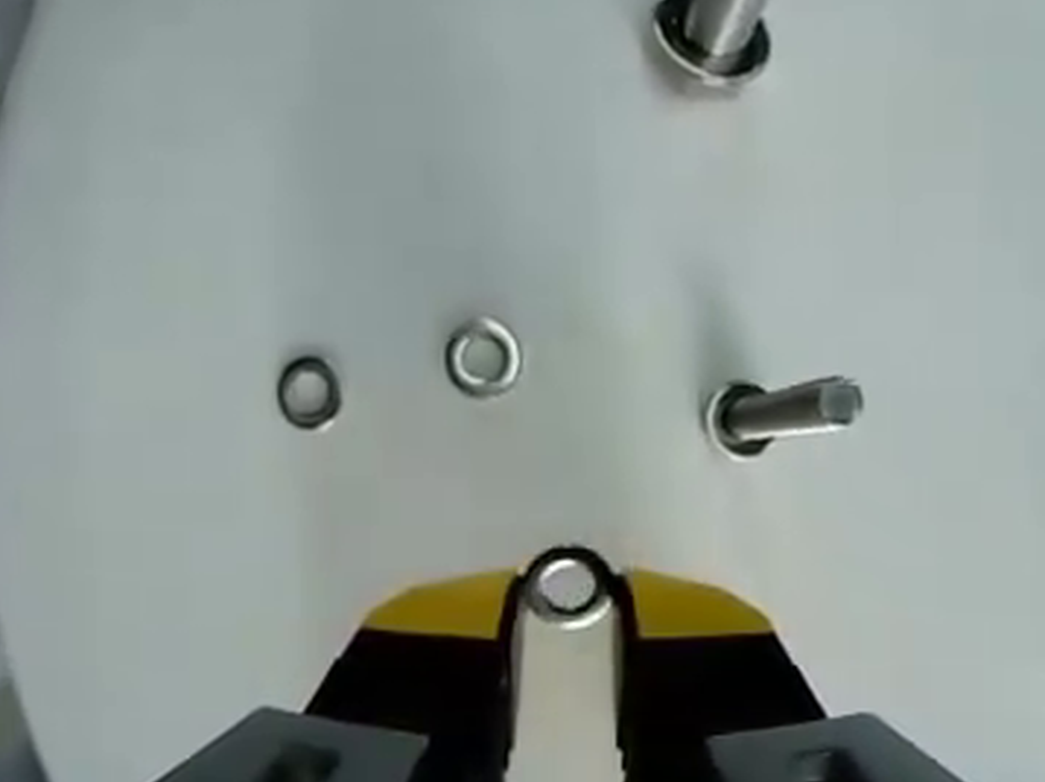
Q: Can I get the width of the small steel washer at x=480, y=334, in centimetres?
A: 1.8 centimetres.
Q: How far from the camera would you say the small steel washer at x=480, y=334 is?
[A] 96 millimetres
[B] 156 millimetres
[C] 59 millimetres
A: B
